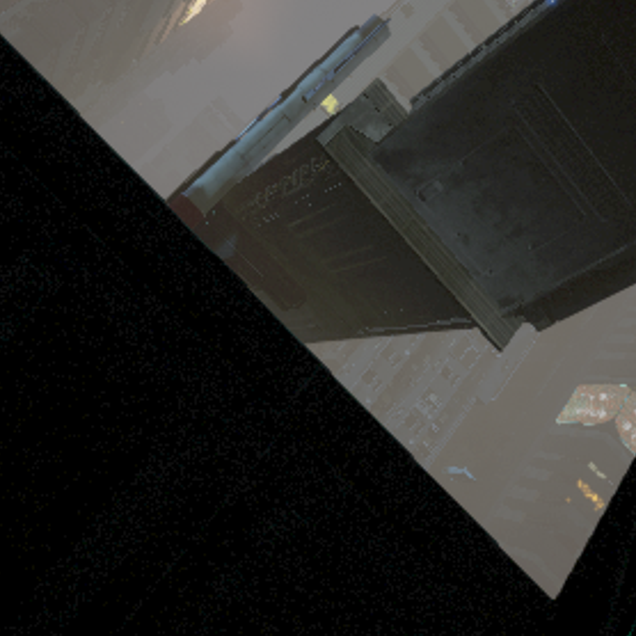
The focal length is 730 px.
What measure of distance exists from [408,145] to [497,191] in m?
1.83

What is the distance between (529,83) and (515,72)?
0.30 m

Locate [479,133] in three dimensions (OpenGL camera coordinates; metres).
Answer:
(2.87, 3.27, -12.64)

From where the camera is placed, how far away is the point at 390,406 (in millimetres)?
69261

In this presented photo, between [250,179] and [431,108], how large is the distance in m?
7.35

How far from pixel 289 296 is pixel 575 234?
28.1 ft

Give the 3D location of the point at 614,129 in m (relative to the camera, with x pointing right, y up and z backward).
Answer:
(4.98, 3.18, -11.88)

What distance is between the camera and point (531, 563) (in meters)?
74.1

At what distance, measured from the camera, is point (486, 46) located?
13128 millimetres

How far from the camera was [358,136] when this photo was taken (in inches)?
531

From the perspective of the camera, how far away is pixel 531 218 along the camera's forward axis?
1326 cm

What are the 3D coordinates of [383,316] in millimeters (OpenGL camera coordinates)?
(1664, 78, -18044)

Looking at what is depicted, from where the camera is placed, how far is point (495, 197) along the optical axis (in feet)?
43.4

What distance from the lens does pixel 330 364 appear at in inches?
2993

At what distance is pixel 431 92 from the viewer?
1388 cm

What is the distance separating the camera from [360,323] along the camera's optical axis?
19.4 meters
